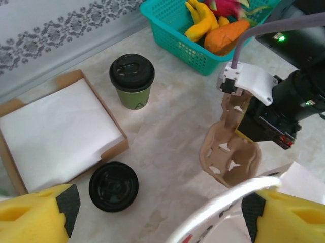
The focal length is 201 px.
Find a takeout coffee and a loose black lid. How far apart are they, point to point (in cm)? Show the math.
Takeout coffee: pixel (132, 81), depth ~ 36.6 cm
Loose black lid: pixel (113, 185), depth ~ 37.9 cm
Offset in the image plane ~ 20.0 cm
Depth offset = 37.9 - 36.6 = 1.3 cm
Distance = sqrt(offset in the image plane**2 + depth offset**2) = sqrt(20.0**2 + 1.3**2) = 20.0 cm
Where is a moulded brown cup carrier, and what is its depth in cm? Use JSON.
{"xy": [231, 157], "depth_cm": 35.9}
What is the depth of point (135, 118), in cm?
46.9
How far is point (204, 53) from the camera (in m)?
0.431
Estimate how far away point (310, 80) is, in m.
0.220
